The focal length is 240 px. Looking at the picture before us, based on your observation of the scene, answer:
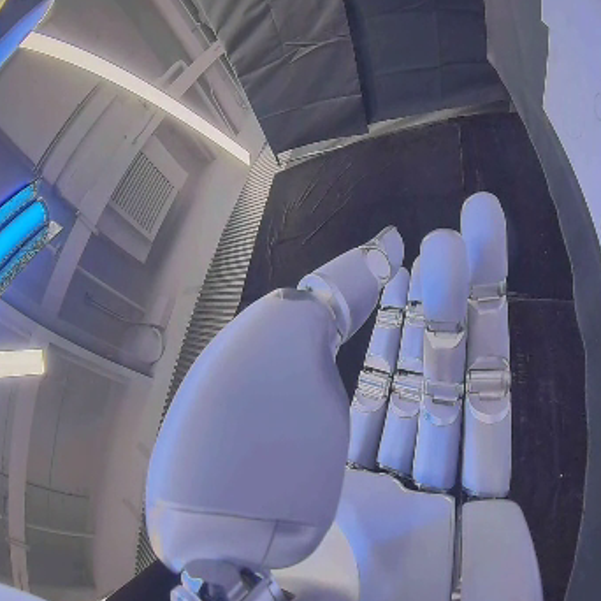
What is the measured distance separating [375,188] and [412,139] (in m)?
0.30

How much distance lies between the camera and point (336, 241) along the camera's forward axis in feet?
3.16

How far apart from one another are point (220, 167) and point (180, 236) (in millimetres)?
645

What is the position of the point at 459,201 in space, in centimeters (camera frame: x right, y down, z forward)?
(57.2, -30.8, 73.4)

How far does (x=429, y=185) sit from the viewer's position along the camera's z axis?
828 millimetres

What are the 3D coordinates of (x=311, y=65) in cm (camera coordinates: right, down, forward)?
(2.9, -90.3, 96.2)

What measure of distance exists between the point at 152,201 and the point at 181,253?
0.42m

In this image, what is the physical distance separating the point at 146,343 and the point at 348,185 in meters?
1.54

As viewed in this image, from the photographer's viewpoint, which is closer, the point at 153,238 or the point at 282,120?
the point at 282,120

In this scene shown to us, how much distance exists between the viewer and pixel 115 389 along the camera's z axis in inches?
53.33

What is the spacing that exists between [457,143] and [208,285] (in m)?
1.42

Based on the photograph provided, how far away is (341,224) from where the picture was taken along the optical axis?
3.228 feet

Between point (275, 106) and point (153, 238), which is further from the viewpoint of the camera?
point (153, 238)

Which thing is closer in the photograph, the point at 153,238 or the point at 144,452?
the point at 144,452

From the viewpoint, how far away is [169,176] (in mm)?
1760

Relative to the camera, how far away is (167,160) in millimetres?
1745

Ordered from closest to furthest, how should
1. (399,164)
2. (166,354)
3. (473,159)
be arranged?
(473,159) → (399,164) → (166,354)

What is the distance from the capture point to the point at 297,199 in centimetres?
122.0

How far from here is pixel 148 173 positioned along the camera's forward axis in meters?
1.61

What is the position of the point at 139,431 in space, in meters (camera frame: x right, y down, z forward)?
(-1.065, 0.643, 1.279)

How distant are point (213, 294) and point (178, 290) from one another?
0.49 meters

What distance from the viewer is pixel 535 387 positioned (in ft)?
1.46

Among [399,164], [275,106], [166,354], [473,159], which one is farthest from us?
[166,354]
